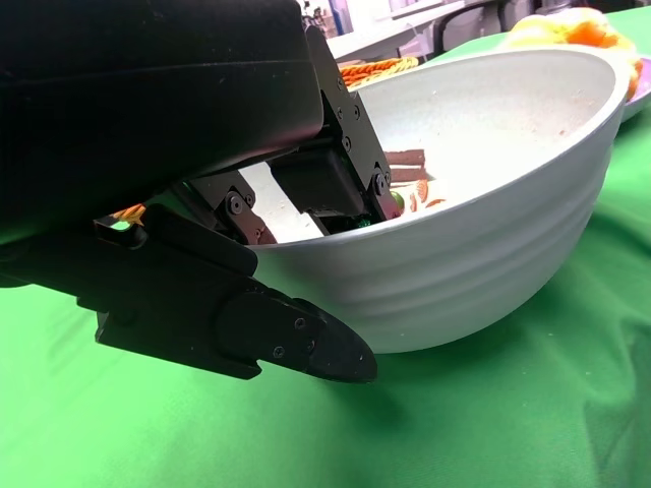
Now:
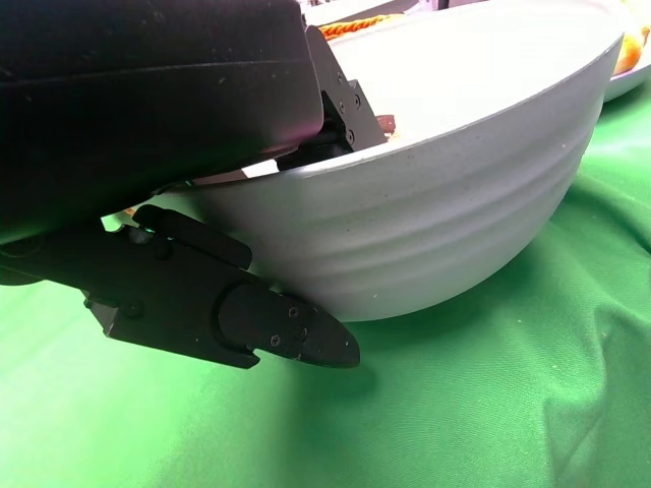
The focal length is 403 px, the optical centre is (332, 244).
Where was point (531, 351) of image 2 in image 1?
[565, 361]
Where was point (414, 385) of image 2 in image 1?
[462, 397]
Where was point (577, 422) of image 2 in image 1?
[614, 421]
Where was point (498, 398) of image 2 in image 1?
[540, 403]
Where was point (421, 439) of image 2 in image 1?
[475, 443]
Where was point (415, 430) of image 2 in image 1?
[468, 436]
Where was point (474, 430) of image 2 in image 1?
[522, 433]
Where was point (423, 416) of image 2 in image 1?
[474, 423]
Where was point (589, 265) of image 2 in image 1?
[610, 282]
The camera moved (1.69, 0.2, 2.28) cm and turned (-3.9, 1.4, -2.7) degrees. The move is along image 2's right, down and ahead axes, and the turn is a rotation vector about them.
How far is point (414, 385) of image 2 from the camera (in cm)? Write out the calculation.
Same point in image 1: (462, 397)
Lens distortion: small
With the camera's turn undone = (462, 397) rotated by (3.9, -1.4, 2.7) degrees = (442, 371)
Disparity in x = 442 - 414 = 28 px
Pixels from centre = 442 - 332 = 110 px
Depth = (focal length × move right - pixels from centre × move ahead) / disparity = (403 × 1.69 - 110 × 2.28) / 28 = (681.07 - 250.8) / 28 = 430.27 / 28 = 15.4 cm
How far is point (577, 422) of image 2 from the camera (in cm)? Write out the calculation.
Same point in image 1: (614, 421)
Lens distortion: small
With the camera's turn undone = (614, 421) rotated by (3.9, -1.4, 2.7) degrees = (585, 399)
Disparity in y = 399 - 422 = -23 px
Pixels from centre = 399 - 244 = 155 px
Depth = (focal length × move down - pixels from centre × move ahead) / disparity = (403 × 0.2 - 155 × 2.28) / (-23) = (80.6 - 353.4) / (-23) = -272.8 / (-23) = 11.9 cm
